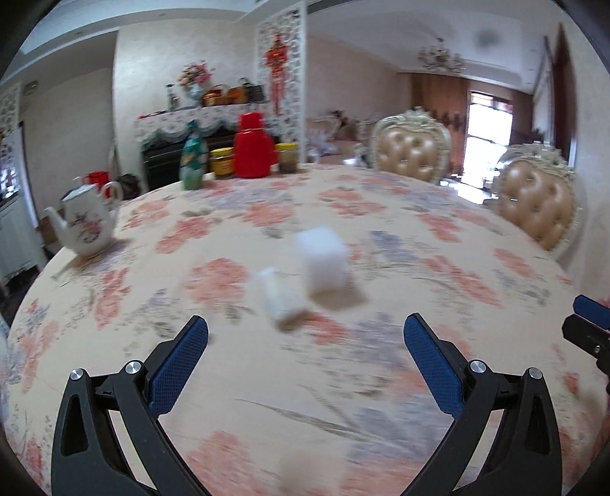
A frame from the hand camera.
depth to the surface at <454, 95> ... 3.58 metres
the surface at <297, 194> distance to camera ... 0.63 metres
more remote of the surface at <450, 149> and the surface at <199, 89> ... the surface at <199, 89>
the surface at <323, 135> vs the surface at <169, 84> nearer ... the surface at <169, 84>
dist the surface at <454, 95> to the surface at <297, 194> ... 5.55 metres
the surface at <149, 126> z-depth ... 1.64 metres
